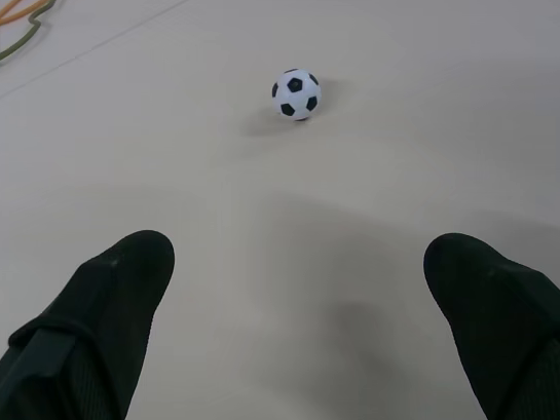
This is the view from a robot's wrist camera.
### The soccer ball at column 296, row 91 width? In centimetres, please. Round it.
2 cm

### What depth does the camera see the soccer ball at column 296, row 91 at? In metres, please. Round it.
0.18 m

